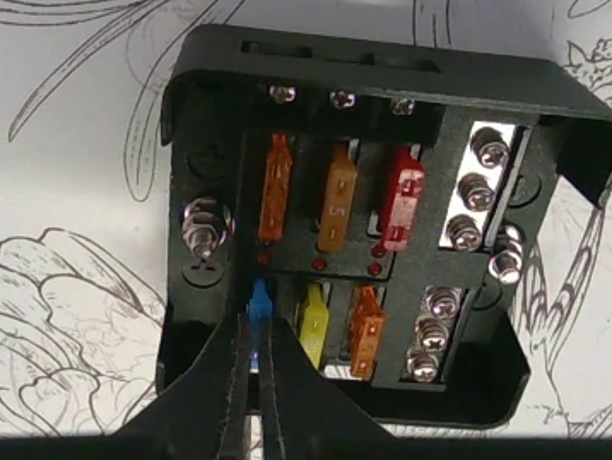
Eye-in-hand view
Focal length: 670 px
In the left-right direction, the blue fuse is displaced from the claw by 0.2 inches right.
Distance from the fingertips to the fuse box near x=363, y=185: 1.7 inches.
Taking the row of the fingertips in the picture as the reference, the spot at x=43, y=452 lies below it.
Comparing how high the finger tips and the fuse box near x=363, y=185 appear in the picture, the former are lower.
